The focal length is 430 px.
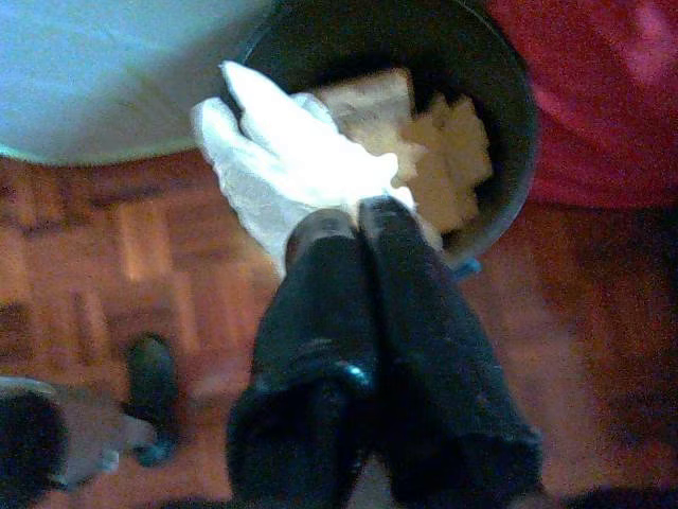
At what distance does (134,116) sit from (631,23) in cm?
55.4

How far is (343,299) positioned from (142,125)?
0.643m

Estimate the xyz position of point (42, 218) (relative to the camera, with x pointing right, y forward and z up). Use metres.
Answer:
(-0.478, 0.694, 0.059)

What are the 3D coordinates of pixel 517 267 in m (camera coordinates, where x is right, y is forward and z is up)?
(0.269, 0.636, -0.019)

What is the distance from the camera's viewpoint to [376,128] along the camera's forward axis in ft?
1.609

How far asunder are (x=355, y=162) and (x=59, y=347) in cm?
74.6

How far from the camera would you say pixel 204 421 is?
655 millimetres

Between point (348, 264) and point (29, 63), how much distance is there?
51.7cm

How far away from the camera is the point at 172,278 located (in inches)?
26.56

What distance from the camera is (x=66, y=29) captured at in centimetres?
39.3

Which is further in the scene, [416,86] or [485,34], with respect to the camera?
[416,86]

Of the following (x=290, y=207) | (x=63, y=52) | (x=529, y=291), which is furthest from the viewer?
(x=529, y=291)

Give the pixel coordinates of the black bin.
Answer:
[498,117]

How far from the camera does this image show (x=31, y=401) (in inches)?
13.28

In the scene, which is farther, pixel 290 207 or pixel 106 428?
pixel 106 428

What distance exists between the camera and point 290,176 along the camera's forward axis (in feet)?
0.347

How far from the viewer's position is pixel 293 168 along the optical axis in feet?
0.350

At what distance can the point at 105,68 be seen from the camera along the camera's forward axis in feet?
1.510
